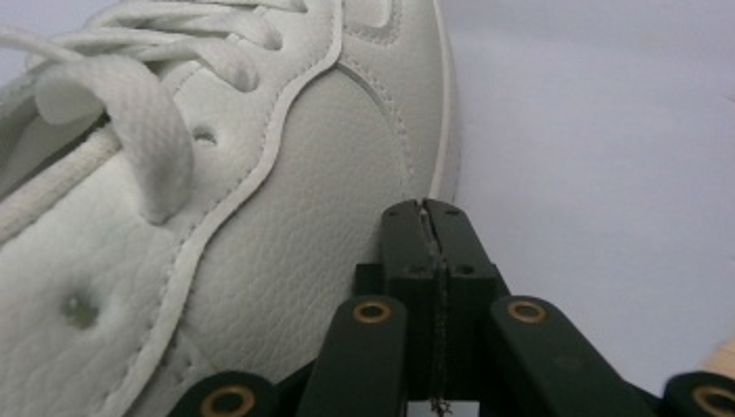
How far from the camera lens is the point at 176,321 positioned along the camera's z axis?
6.9 cm

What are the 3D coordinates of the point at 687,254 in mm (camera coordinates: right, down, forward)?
(100, 14, 138)

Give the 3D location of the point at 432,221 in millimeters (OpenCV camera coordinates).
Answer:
(14, 3, 98)

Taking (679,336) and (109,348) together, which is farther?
(679,336)

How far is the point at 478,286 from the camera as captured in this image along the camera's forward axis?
7.7cm

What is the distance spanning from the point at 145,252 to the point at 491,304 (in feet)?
0.185

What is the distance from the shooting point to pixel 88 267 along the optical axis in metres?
0.066

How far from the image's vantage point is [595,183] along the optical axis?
0.151 metres

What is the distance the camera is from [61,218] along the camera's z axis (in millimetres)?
67

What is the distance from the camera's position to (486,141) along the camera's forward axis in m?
0.164

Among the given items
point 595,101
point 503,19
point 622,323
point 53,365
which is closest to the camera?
point 53,365

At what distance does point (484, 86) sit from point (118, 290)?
14.5 cm

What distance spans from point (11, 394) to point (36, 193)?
27 mm

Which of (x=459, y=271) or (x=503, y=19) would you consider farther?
(x=503, y=19)

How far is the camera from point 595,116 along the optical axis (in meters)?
0.160

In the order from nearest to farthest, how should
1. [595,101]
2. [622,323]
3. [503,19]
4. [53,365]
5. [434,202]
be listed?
[53,365], [434,202], [622,323], [595,101], [503,19]

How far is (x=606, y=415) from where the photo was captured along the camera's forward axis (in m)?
0.050

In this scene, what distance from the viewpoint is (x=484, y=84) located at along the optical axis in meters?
0.173

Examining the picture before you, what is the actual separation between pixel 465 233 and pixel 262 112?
4.7 cm

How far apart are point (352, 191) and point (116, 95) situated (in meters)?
0.048

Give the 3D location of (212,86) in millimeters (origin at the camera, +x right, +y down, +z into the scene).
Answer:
(-30, -24, 90)

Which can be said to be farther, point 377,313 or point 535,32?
point 535,32
